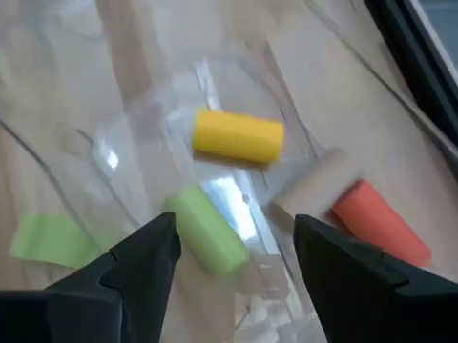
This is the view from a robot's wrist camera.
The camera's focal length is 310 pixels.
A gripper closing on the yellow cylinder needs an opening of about 2.9 cm.
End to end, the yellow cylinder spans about 6.0 cm.
